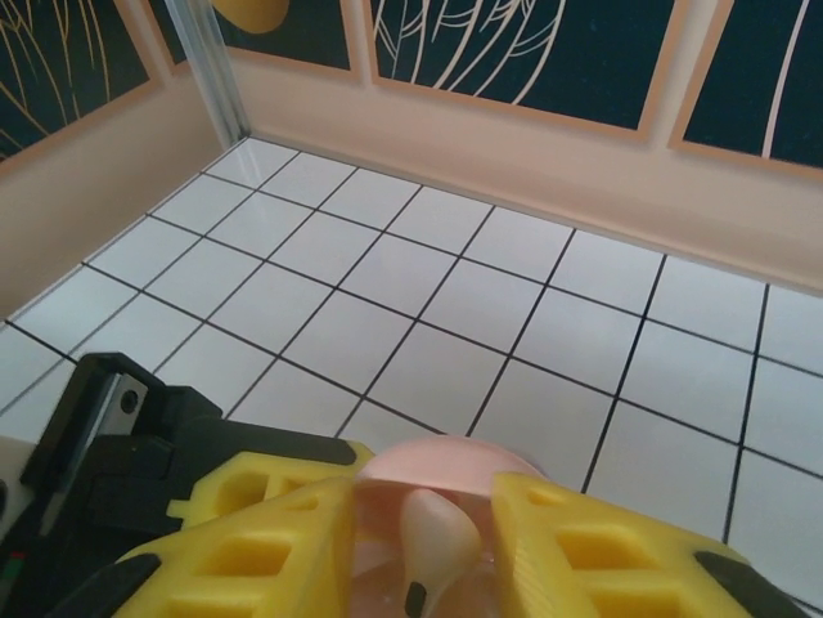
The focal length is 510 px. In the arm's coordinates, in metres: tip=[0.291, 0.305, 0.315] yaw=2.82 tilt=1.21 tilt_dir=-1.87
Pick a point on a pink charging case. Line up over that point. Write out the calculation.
Pink charging case: pixel (432, 465)
Spot straight below the gripper: (422, 502)
Offset right in the picture ≈ 0.003 m
Offset up in the picture ≈ 0.005 m
Picture right, in the arm's axes = (cos(yaw), sin(yaw)) = (cos(2.82), sin(2.82)) = (-0.949, 0.316)
Picture up, in the arm's axes = (-sin(yaw), cos(yaw)) = (-0.316, -0.949)
Move = offset right × picture right + offset up × picture up = 0.003 × (-0.949, 0.316) + 0.005 × (-0.316, -0.949) = (-0.004, -0.004) m
Goal = tip + move = (0.291, 0.305) + (-0.004, -0.004) = (0.287, 0.301) m
Length of the move = √((-0.004)² + (-0.004)²) = 0.006 m
Lined up to begin with (within 0.02 m)? 0.006 < 0.02, so yes
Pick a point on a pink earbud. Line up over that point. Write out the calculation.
Pink earbud: pixel (434, 549)
Spot straight below the gripper: (422, 502)
Offset right in the picture ≈ 0.002 m
Offset up in the picture ≈ -0.009 m
Picture right, in the arm's axes = (cos(yaw), sin(yaw)) = (cos(2.82), sin(2.82)) = (-0.949, 0.316)
Picture up, in the arm's axes = (-sin(yaw), cos(yaw)) = (-0.316, -0.949)
Move = offset right × picture right + offset up × picture up = 0.002 × (-0.949, 0.316) + (-0.009) × (-0.316, -0.949) = (0.001, 0.009) m
Goal = tip + move = (0.291, 0.305) + (0.001, 0.009) = (0.292, 0.314) m
Length of the move = √(0.001² + 0.009²) = 0.009 m
Lined up to begin with (within 0.02 m)? 0.009 < 0.02, so yes
